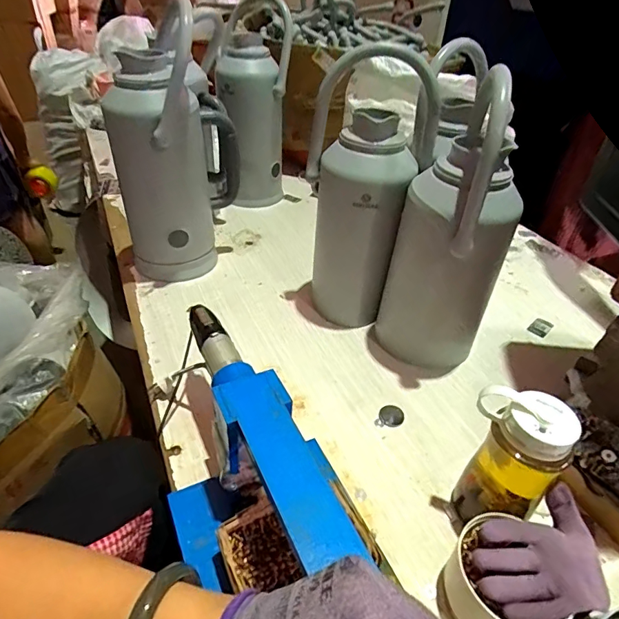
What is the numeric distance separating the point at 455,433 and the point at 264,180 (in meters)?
0.764

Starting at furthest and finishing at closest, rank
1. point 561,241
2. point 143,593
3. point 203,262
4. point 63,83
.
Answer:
point 63,83 > point 561,241 > point 203,262 > point 143,593

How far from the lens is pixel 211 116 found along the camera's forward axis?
2.541ft

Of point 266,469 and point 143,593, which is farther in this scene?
point 266,469

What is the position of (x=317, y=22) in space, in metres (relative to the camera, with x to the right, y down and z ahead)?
(0.022, -0.801, 1.221)

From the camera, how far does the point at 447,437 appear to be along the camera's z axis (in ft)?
2.073

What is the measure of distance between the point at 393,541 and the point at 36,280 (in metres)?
0.961

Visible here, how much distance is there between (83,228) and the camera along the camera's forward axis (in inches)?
48.66

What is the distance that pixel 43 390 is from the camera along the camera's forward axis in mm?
776

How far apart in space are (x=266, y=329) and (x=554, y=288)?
2.064 feet

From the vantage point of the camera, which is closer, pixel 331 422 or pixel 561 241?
pixel 331 422

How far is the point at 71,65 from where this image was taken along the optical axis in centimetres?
178.6

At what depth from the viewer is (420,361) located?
0.731 metres

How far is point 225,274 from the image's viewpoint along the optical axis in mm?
910

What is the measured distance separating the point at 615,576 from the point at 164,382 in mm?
608

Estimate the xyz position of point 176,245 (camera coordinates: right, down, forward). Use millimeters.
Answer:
(-252, -122, 827)

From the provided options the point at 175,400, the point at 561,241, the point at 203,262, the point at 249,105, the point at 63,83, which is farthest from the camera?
the point at 63,83

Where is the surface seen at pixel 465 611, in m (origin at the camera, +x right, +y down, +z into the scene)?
(0.160, 0.310, 0.450)

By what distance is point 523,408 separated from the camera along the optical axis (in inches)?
17.53

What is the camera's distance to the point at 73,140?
203.8 centimetres

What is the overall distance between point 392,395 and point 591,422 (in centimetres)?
26.5

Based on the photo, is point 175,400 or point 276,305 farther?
point 276,305

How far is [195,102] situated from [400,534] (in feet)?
2.326
